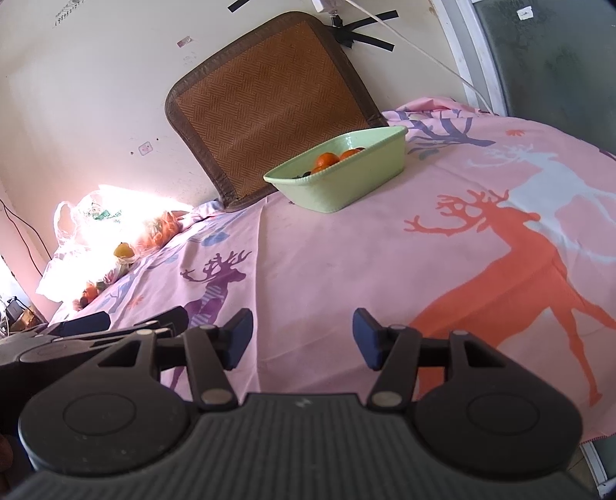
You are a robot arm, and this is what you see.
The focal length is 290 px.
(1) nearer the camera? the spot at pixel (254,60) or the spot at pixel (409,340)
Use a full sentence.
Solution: For the spot at pixel (254,60) versus the spot at pixel (409,340), closer to the camera is the spot at pixel (409,340).
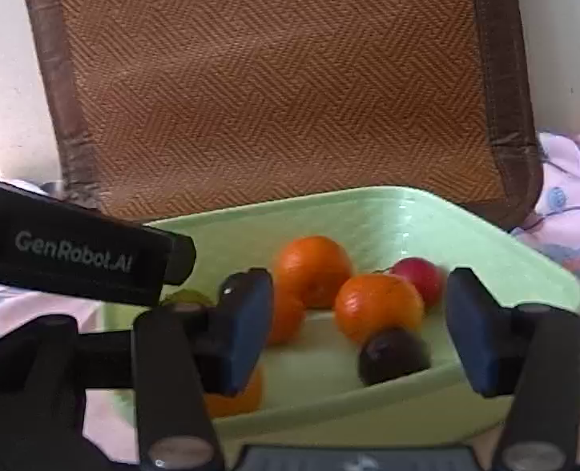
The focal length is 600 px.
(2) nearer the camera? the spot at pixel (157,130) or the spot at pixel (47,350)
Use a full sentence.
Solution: For the spot at pixel (157,130) versus the spot at pixel (47,350), closer to the camera is the spot at pixel (47,350).
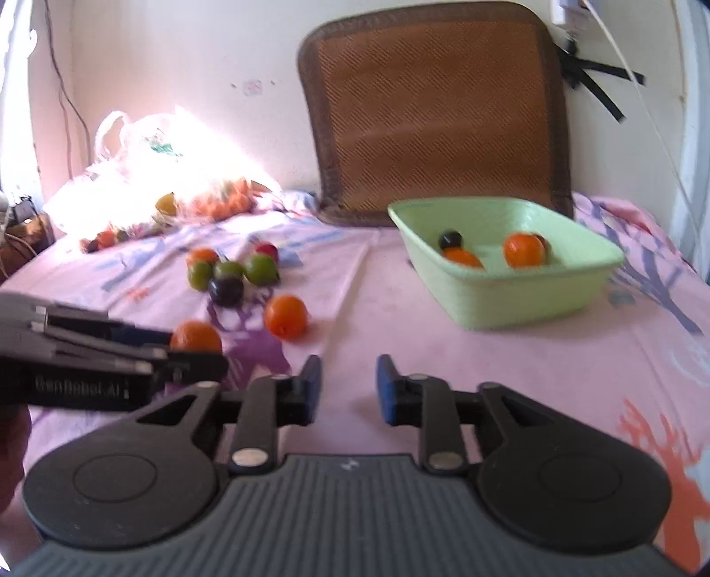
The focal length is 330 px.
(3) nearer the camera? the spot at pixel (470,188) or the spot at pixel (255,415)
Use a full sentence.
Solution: For the spot at pixel (470,188) versus the spot at pixel (255,415), closer to the camera is the spot at pixel (255,415).
